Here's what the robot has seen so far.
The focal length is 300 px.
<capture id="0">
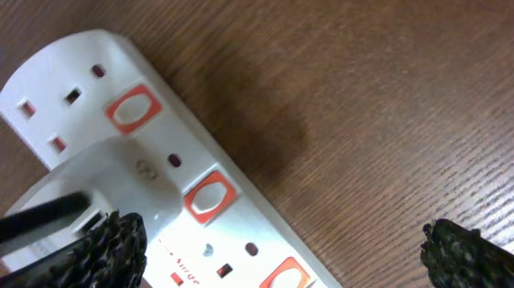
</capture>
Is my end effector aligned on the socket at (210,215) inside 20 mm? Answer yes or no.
No.

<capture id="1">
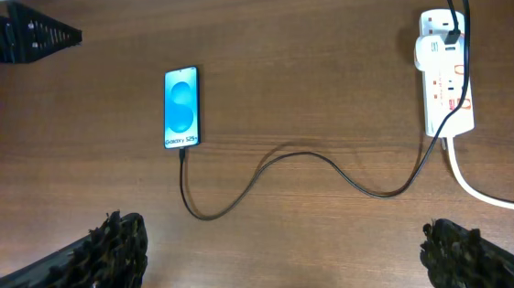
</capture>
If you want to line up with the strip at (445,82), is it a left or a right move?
It's right for the strip at (445,82).

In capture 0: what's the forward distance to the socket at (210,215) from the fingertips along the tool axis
The socket at (210,215) is 36 mm ahead.

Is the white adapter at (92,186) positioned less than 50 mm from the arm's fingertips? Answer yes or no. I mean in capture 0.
No.

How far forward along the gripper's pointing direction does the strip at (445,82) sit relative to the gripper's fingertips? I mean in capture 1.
Around 371 mm forward.

